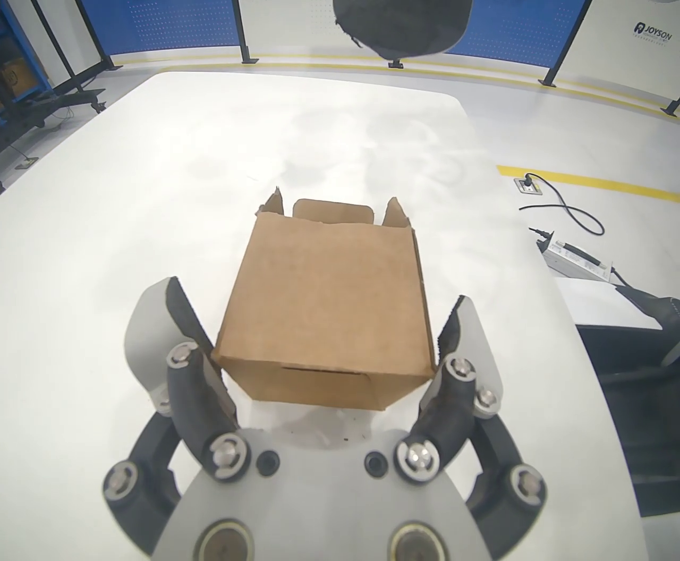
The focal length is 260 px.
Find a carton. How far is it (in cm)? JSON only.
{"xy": [323, 298], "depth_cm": 10.6}
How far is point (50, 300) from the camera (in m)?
0.188
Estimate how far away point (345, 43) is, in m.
2.210
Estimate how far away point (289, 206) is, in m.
0.260
